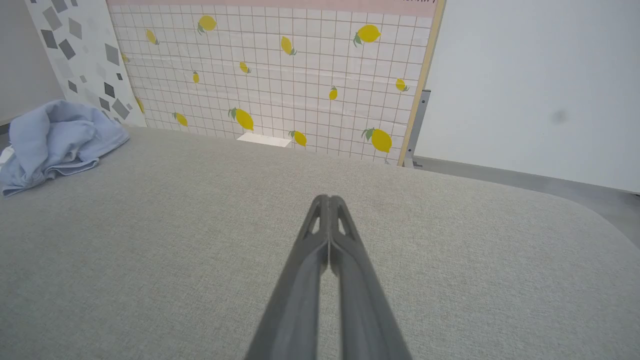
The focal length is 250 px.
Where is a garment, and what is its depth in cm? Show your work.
Pixel: (63, 134)
Opposite edges: (45, 104), (69, 174)
Size in the image = √((69 − 45)² + (174 − 104)²) = 74 px
Real size ≈ 12.0 cm
Depth = focal length × real size ÷ size in the image = 250 × 12.0 ÷ 74 = 40.5 cm
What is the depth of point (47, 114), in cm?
38.9
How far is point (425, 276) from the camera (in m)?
0.265
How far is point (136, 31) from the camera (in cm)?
98.1
